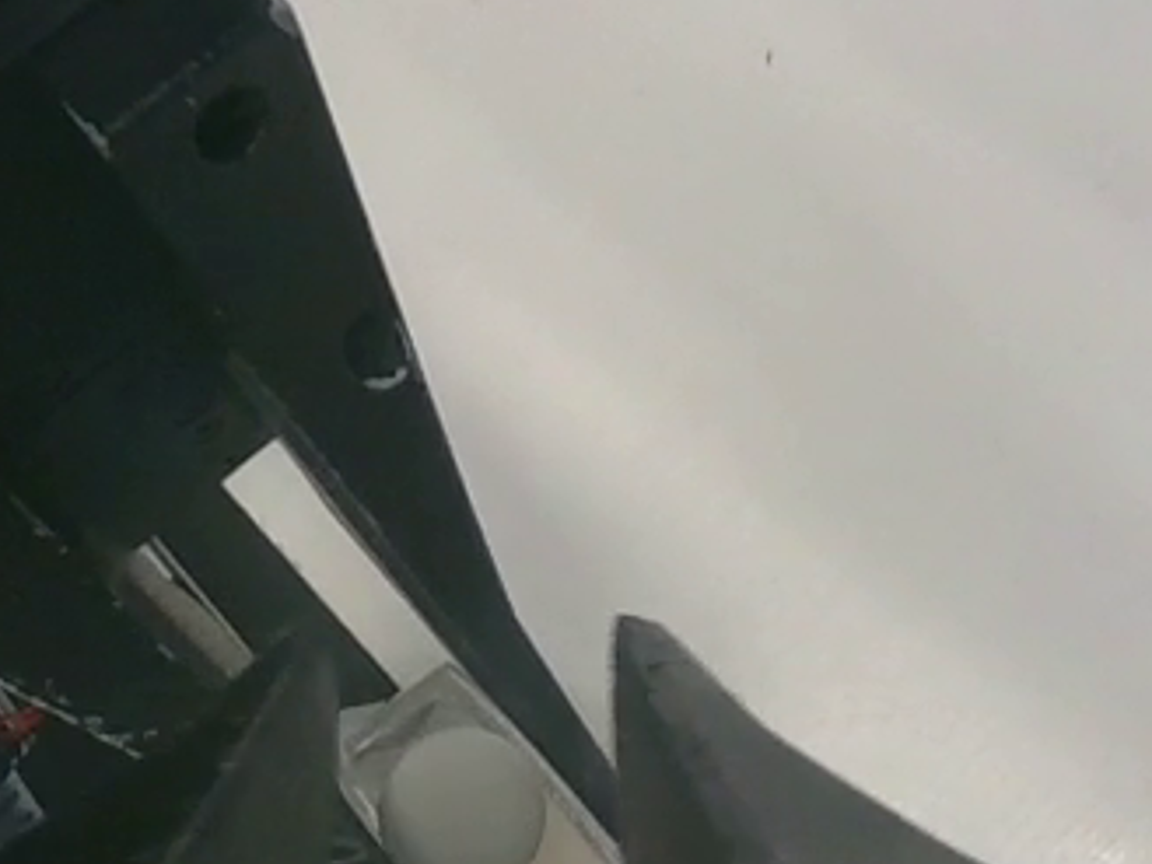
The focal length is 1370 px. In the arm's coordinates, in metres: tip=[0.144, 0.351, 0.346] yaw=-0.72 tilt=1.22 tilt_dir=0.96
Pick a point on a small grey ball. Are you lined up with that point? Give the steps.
Small grey ball: pixel (460, 809)
Where the gripper would land if it went straight down: (525, 682)
Gap right in the picture ≈ -0.007 m
Gap up in the picture ≈ -0.015 m
Picture right, in the arm's axes = (cos(yaw), sin(yaw)) = (cos(-0.72), sin(-0.72)) = (0.752, -0.659)
Picture up, in the arm's axes = (-sin(yaw), cos(yaw)) = (0.659, 0.752)
Move = gap right × picture right + gap up × picture up = -0.007 × (0.752, -0.659) + (-0.015) × (0.659, 0.752) = (-0.015, -0.007) m
Target = tip + move = (0.144, 0.351) + (-0.015, -0.007) = (0.129, 0.344) m
Length of the move = √((-0.015)² + (-0.007)²) = 0.017 m
Lined up (within 0.02 m)? 0.017 < 0.02, so yes
